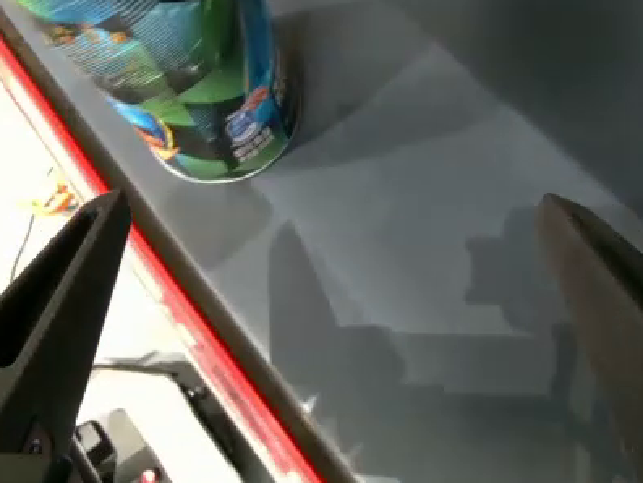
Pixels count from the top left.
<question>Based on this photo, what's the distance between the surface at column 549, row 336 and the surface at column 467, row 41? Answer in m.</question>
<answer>roughly 0.130 metres</answer>
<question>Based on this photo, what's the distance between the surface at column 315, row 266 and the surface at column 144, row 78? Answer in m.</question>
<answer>roughly 0.103 metres</answer>
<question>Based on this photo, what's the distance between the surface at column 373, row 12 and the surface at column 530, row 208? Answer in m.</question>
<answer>roughly 0.115 metres</answer>
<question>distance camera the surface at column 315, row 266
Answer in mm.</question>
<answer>roughly 216 millimetres</answer>
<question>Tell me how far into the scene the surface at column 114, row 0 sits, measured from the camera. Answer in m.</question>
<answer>roughly 0.114 metres</answer>
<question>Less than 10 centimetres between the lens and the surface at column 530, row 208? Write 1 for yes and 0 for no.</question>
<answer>0</answer>
